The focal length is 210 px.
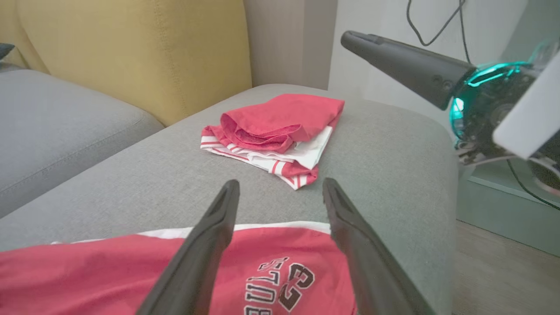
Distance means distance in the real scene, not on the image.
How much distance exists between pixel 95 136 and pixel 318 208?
52.6 cm

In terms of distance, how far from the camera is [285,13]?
1.892ft

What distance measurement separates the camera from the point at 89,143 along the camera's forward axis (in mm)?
455

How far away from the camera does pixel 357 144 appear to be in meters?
0.37

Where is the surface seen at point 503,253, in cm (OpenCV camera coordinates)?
(77.0, 30.0, 69.4)

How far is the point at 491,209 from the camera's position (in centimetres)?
73.1

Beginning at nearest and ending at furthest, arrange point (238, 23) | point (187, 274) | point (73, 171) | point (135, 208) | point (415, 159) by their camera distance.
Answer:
point (187, 274) < point (135, 208) < point (415, 159) < point (73, 171) < point (238, 23)

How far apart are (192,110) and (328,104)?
369 millimetres

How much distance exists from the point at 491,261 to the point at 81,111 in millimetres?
1333

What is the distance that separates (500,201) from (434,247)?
0.78 metres

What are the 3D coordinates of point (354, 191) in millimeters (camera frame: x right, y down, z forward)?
(99, 33, 284)

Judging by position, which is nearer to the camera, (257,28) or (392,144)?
(392,144)

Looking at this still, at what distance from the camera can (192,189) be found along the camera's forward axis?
0.28 metres

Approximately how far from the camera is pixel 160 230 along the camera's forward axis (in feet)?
0.72

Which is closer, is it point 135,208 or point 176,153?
point 135,208

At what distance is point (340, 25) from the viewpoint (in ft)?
2.51

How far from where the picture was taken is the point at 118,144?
1.595 feet

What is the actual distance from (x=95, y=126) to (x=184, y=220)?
452mm

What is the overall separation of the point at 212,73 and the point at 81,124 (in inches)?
13.46

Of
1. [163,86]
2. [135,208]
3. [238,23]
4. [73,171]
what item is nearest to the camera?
[135,208]

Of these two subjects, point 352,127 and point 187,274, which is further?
point 352,127

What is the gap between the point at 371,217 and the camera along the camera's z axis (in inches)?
9.98

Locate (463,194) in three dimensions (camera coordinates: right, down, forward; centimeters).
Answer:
(68.4, 10.0, 77.2)
